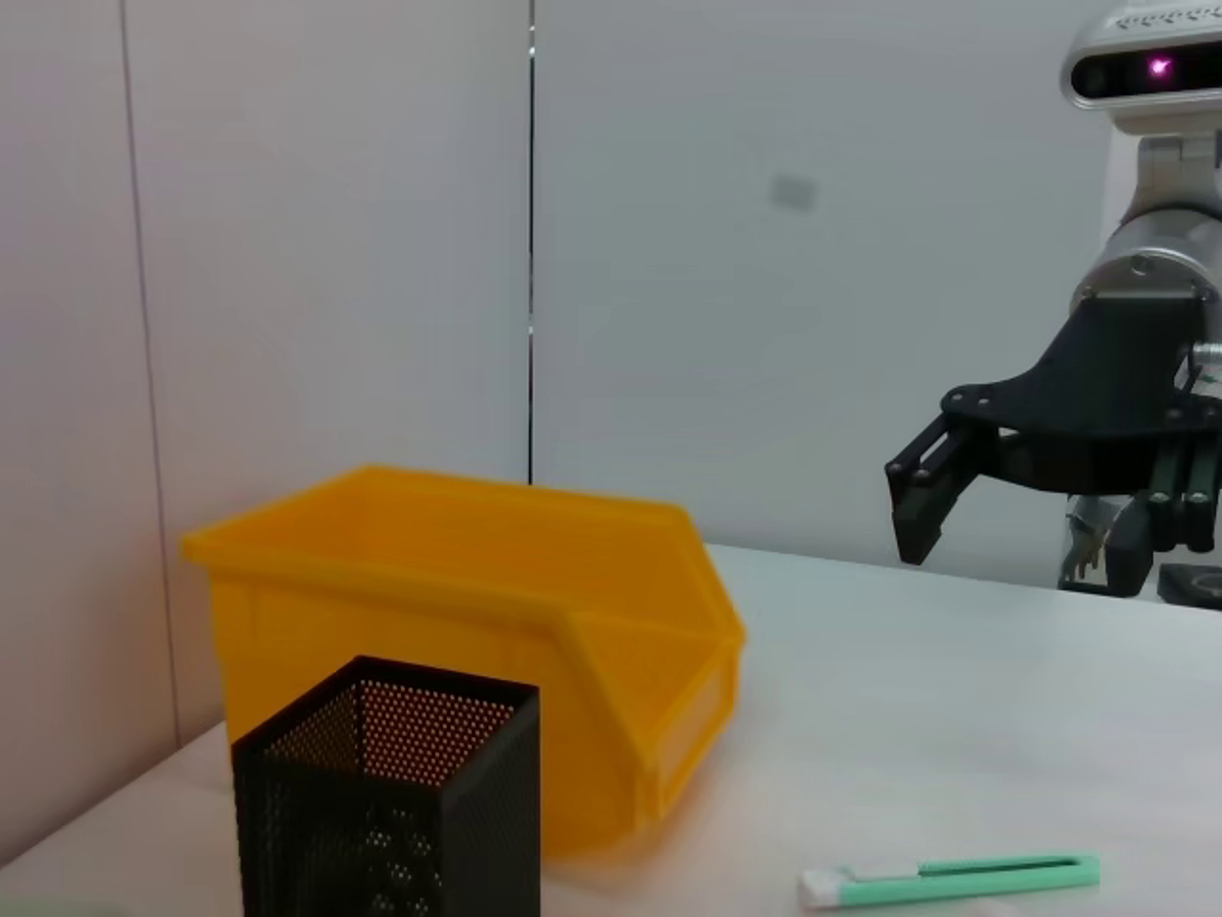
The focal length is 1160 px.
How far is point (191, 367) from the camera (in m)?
0.562
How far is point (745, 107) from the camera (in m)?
0.824
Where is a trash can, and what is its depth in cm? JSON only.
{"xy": [478, 633], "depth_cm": 46.2}
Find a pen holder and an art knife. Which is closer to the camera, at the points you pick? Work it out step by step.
Pen holder: pixel (380, 784), depth: about 33.4 cm
Art knife: pixel (957, 879), depth: about 46.2 cm
Depths: 33.4 < 46.2
Answer: pen holder
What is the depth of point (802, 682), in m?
0.658
